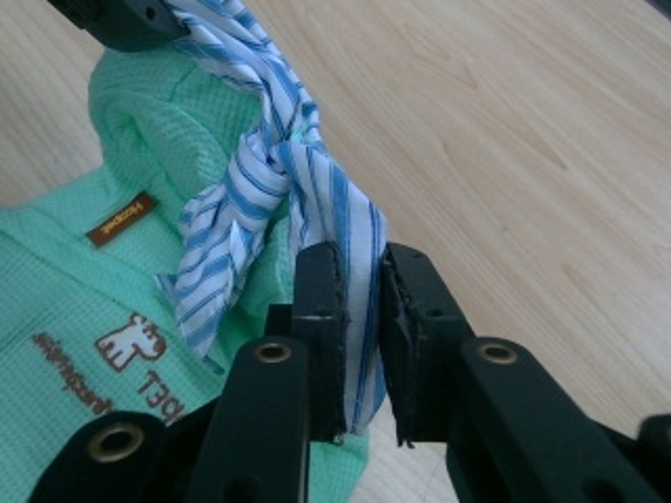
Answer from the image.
Which is at a greater distance from the camera, the pouch at (x=13, y=304) or the ribbon at (x=279, y=137)?
Options: the pouch | the ribbon
=> the pouch
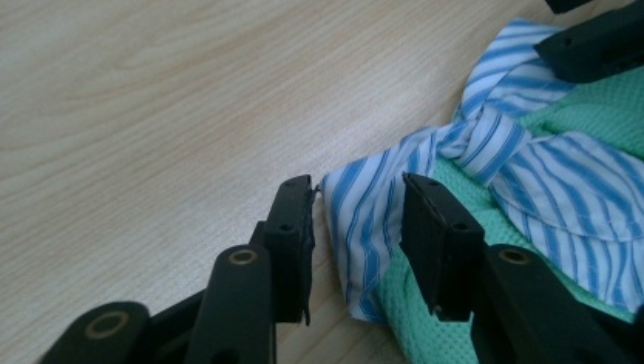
Which is at a greater distance from the camera, the surface at (x=329, y=16) or the surface at (x=42, y=207)?
Options: the surface at (x=329, y=16) | the surface at (x=42, y=207)
=> the surface at (x=329, y=16)
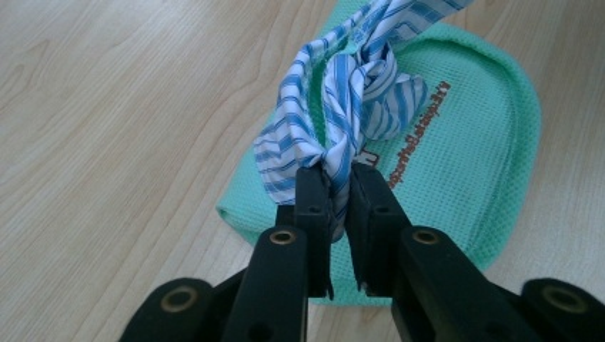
Which is at a greater distance from the camera, the green pouch at (x=463, y=143) or the surface at (x=350, y=190)?
Options: the green pouch at (x=463, y=143) | the surface at (x=350, y=190)
=> the green pouch at (x=463, y=143)
